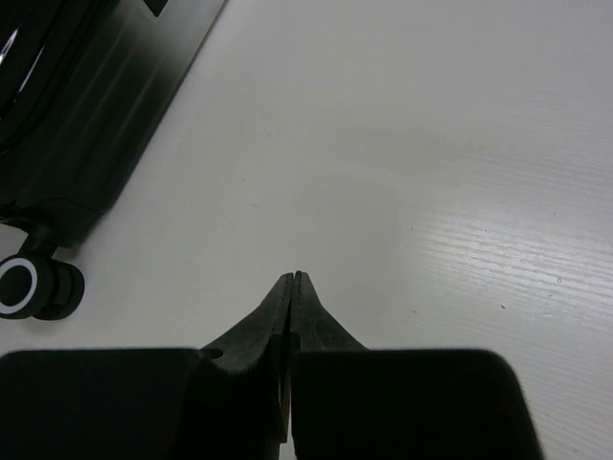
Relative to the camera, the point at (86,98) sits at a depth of 28.8 cm.
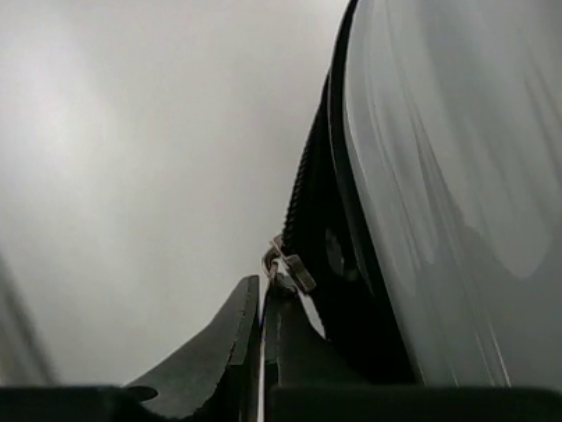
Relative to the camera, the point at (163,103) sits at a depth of 26.2 cm.
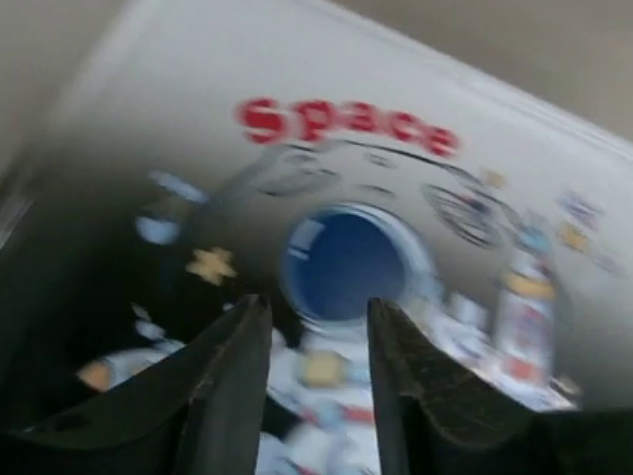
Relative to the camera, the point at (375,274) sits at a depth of 32.7 cm.
